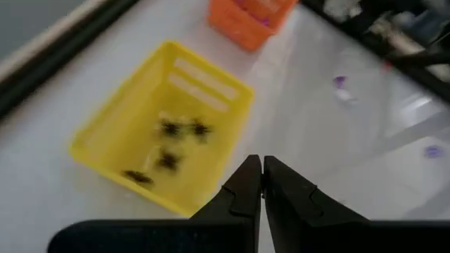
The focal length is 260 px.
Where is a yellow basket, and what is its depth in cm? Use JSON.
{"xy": [157, 139], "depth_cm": 26.6}
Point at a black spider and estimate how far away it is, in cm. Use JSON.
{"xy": [169, 159], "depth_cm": 26.1}
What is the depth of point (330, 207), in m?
0.06
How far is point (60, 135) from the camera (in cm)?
23.4
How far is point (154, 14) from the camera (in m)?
0.35
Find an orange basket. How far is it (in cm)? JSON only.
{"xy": [251, 2], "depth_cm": 46.1}
